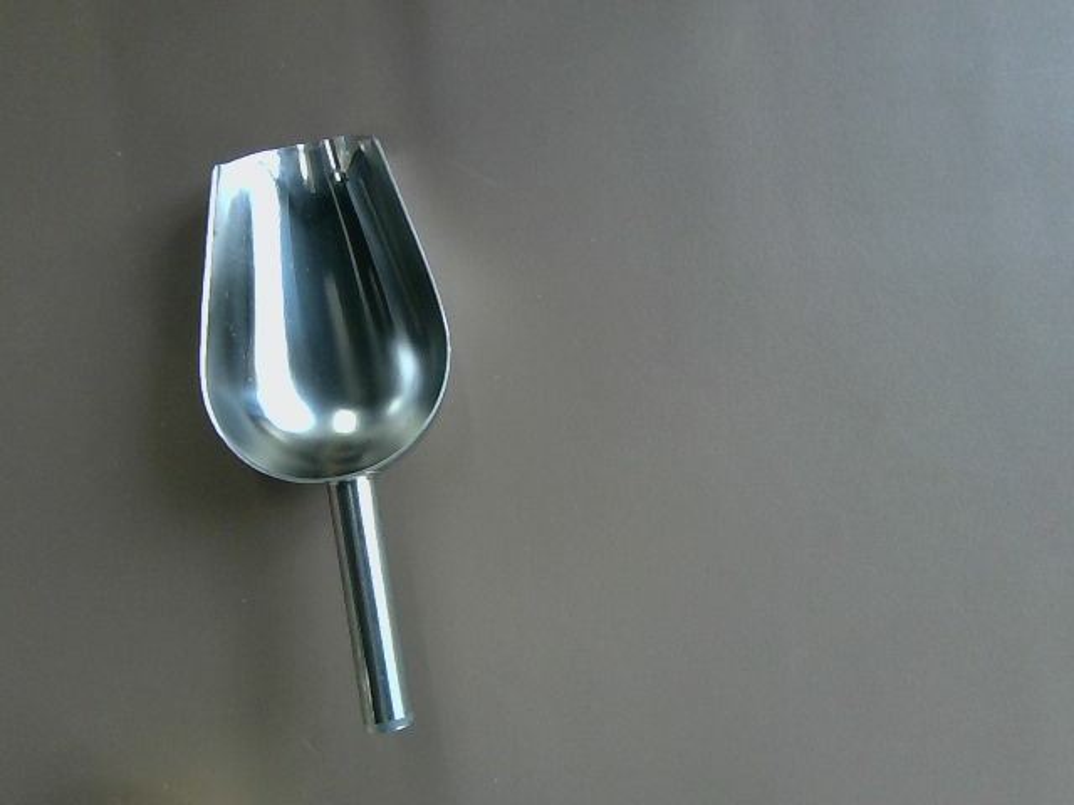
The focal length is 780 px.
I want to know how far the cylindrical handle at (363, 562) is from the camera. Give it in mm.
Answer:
310 mm
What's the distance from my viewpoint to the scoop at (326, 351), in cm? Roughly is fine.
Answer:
31 cm
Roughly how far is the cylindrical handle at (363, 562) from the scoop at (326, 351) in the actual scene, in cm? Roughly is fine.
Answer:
9 cm
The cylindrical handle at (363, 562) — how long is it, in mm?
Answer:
99 mm
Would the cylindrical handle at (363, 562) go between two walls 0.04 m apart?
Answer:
yes
